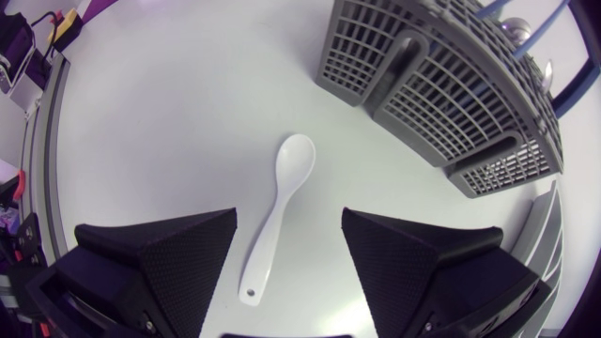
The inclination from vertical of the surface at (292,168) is 90 degrees.
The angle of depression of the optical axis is 74 degrees.
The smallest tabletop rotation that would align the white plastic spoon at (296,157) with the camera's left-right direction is 71 degrees.
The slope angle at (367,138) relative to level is 0 degrees.
